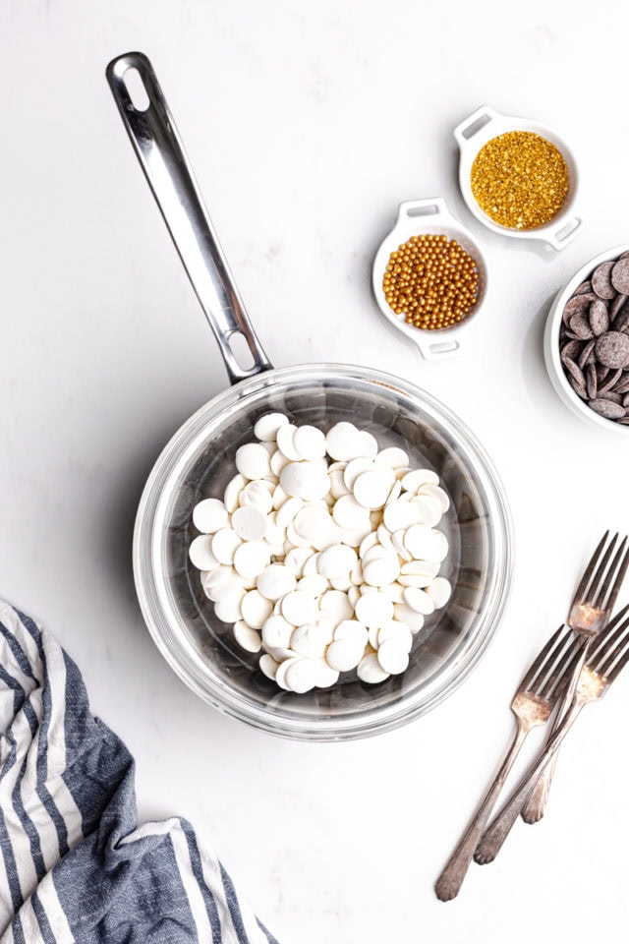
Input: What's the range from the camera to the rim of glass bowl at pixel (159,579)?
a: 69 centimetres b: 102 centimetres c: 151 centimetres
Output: a: 69 centimetres
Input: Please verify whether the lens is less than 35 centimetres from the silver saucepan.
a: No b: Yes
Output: a: No
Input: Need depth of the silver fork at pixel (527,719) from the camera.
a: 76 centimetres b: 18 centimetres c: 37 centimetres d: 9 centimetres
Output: a: 76 centimetres
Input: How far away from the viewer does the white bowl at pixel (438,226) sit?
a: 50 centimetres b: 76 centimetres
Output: b: 76 centimetres
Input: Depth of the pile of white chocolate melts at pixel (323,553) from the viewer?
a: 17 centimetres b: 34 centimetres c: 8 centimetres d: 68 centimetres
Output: d: 68 centimetres
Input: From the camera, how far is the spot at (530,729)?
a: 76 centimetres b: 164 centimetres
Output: a: 76 centimetres
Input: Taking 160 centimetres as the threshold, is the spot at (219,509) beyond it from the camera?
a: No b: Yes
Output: a: No
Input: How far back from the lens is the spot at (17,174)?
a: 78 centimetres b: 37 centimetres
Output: a: 78 centimetres
